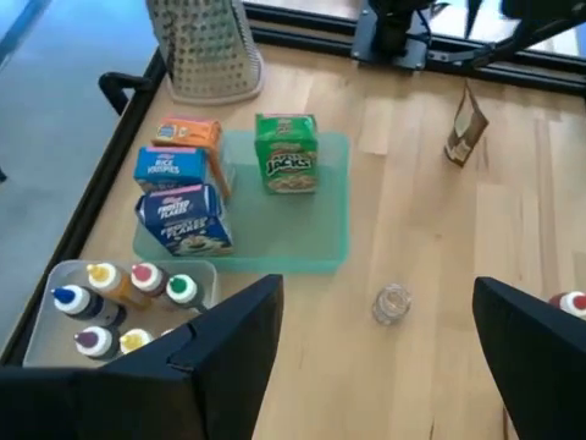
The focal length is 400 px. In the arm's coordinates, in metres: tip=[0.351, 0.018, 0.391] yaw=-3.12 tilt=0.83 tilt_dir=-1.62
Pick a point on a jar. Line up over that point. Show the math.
Jar: pixel (392, 303)
Spot straight below the gripper: (326, 396)
Error right in the picture ≈ 0.073 m
Error up in the picture ≈ 0.095 m
Picture right, in the arm's axes = (cos(yaw), sin(yaw)) = (cos(-3.12), sin(-3.12)) = (-1.000, -0.022)
Picture up, in the arm's axes = (-sin(yaw), cos(yaw)) = (0.022, -1.000)
Move = error right * picture right + error up * picture up = 0.073 * (-1.000, -0.022) + 0.095 * (0.022, -1.000) = (-0.071, -0.097) m
Goal = tip + move = (0.351, 0.018) + (-0.071, -0.097) = (0.280, -0.079) m
Distance to move = sqrt((-0.071)^2 + (-0.097)^2) = 0.120 m
Lined up already (within 0.02 m)? 0.120 >= 0.02, so no
